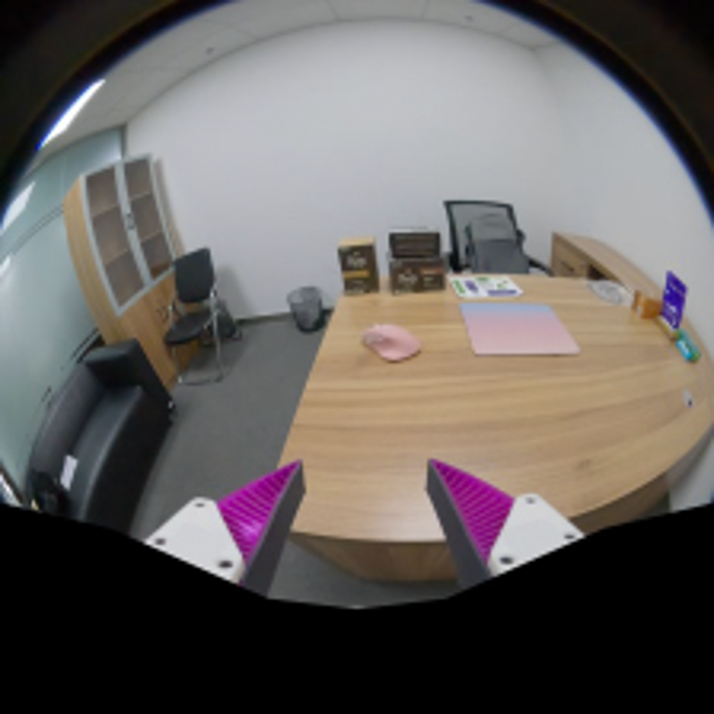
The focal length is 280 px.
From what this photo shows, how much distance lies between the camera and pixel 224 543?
68 millimetres

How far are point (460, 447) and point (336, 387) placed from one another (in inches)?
9.40

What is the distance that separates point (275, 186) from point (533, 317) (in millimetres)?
1849

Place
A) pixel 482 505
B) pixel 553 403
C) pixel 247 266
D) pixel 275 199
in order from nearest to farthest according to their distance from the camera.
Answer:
pixel 482 505
pixel 553 403
pixel 275 199
pixel 247 266

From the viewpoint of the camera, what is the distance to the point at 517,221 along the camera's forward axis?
1.604 metres

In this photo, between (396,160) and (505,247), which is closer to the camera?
(505,247)

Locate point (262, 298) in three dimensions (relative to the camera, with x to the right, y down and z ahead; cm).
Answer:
(-79.1, -48.8, 221.1)

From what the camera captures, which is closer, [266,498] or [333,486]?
[266,498]

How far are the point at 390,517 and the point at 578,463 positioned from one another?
28.2cm

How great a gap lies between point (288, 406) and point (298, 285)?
1.036 metres

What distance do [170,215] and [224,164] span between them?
0.661 meters

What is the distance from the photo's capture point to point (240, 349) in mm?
2080

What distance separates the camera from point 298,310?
1996 mm

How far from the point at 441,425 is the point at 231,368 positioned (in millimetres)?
1831

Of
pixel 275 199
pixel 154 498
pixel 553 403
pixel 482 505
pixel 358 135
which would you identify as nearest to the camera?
pixel 482 505

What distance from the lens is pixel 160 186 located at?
1515 mm

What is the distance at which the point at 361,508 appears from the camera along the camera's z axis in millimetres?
309

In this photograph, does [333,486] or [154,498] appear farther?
[154,498]

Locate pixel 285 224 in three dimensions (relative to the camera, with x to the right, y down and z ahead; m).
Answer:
(-0.527, -0.960, 1.831)

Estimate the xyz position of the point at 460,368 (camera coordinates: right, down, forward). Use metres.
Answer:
(0.187, 0.021, 0.484)

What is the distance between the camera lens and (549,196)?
141.3cm

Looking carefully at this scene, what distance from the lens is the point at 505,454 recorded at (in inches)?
13.01

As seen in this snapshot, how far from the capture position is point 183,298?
6.075ft
